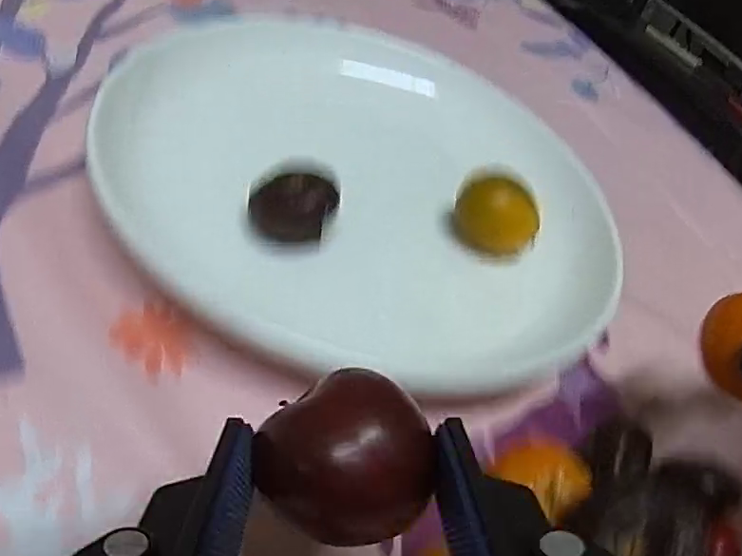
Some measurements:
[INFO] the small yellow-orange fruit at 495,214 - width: 41 mm.
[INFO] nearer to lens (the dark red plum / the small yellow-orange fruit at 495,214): The dark red plum.
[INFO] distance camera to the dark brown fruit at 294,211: 225 mm.
